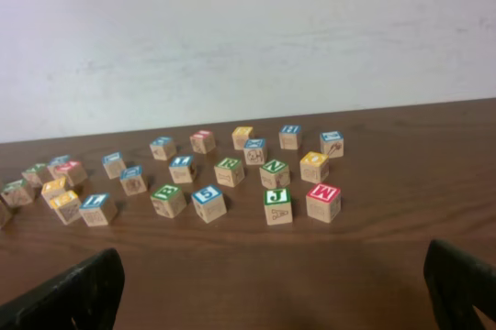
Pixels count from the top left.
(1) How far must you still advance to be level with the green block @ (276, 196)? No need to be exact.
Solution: 22 centimeters
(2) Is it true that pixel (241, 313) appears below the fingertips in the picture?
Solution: yes
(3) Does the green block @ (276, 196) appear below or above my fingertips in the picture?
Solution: above
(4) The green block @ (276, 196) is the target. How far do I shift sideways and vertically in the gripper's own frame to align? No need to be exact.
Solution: right 1 centimeter and down 10 centimeters
